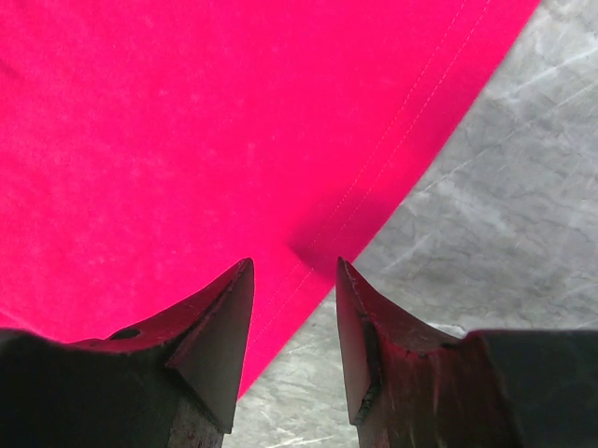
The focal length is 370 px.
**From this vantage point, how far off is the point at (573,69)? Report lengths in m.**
0.125 metres.

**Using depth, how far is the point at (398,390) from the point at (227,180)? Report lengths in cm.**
12.3 centimetres.

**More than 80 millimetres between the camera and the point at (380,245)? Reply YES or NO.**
YES.

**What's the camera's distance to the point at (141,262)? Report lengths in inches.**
7.2 inches.

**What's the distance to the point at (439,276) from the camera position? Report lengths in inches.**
6.9 inches.

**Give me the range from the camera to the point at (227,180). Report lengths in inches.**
6.2 inches.

